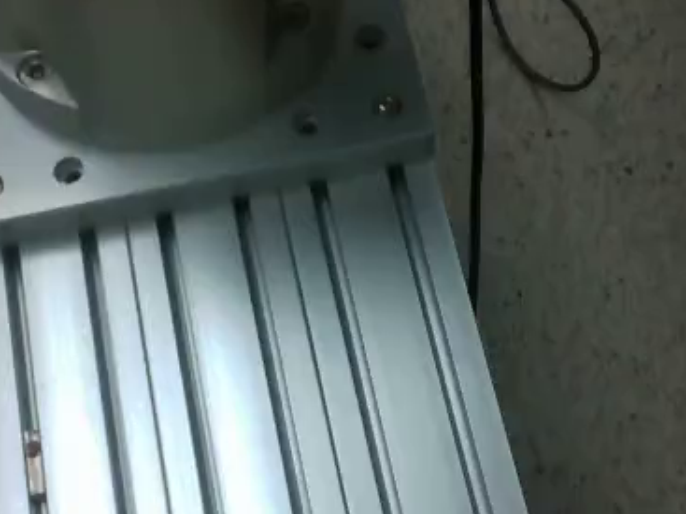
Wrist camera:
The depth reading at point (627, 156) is 51 inches.
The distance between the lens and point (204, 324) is 16 inches.
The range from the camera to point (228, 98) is 16 inches.
